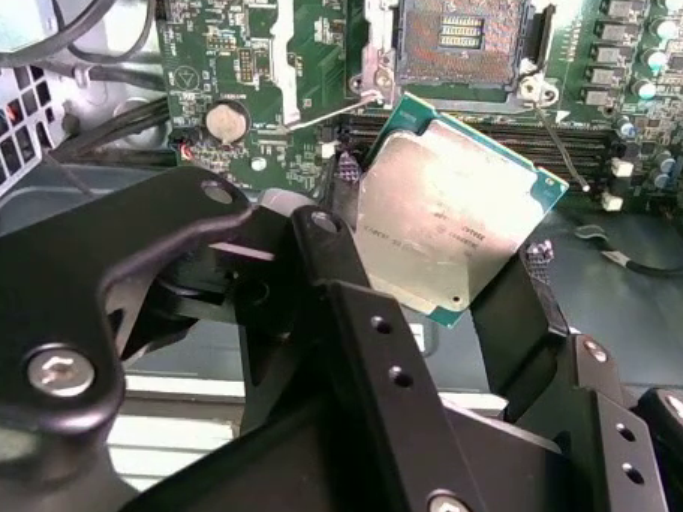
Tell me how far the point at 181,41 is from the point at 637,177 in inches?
9.52

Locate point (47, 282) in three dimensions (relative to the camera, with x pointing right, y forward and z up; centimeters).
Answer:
(-3.6, 7.5, -0.3)

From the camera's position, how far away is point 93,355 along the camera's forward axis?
0.069 m

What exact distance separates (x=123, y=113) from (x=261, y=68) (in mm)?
84

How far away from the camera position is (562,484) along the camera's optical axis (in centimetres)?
8.5

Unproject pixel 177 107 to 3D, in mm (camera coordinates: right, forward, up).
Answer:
(-83, 308, 76)

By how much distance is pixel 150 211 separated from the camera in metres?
0.097

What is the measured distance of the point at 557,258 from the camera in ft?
0.958

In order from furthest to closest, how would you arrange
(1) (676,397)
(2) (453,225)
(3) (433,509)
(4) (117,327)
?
(2) (453,225) > (1) (676,397) > (4) (117,327) > (3) (433,509)

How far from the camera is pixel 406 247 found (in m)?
0.150

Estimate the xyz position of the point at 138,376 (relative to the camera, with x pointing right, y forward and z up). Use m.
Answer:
(-0.069, 0.207, -0.041)

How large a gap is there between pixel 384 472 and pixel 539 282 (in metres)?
0.089

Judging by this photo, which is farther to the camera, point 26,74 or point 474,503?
point 26,74

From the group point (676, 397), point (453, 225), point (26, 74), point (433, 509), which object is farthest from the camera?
point (26, 74)

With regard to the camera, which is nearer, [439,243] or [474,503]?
[474,503]

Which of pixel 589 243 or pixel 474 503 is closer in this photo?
pixel 474 503

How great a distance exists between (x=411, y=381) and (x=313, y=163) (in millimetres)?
248

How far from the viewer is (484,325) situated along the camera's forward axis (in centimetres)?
15.1

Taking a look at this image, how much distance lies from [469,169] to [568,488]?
77mm

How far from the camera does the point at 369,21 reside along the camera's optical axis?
0.862ft

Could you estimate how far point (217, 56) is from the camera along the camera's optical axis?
0.953 feet

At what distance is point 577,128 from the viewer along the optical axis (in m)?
0.293

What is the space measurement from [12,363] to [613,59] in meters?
0.280
